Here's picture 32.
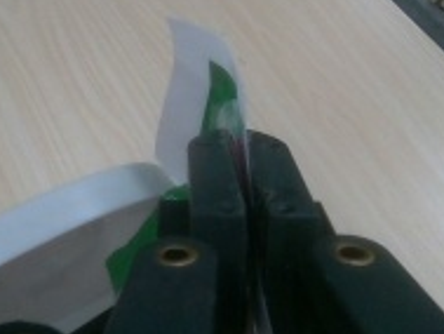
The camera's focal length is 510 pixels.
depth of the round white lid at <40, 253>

11.4 centimetres

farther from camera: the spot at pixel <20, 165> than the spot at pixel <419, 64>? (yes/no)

no

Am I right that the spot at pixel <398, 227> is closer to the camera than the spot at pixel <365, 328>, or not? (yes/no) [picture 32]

no

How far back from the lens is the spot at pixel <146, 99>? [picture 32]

37.0 centimetres

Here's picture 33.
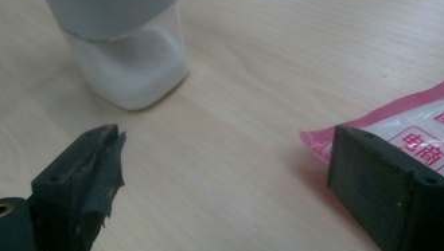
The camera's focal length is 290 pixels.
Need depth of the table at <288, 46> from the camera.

26.2 centimetres

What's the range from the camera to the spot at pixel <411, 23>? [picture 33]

27.2 centimetres

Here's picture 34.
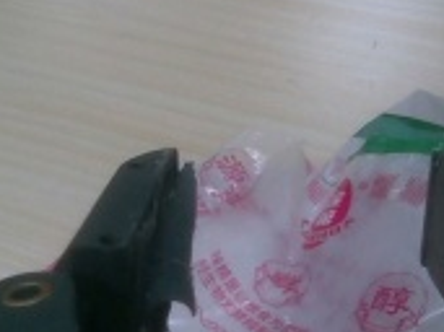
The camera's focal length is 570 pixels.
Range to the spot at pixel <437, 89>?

28.1 centimetres

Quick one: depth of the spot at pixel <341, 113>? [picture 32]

41.2 centimetres

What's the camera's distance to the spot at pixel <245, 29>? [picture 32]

43.8 centimetres

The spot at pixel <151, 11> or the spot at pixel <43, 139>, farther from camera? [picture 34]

the spot at pixel <151, 11>

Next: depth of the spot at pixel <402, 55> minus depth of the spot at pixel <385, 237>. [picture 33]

17.0 centimetres

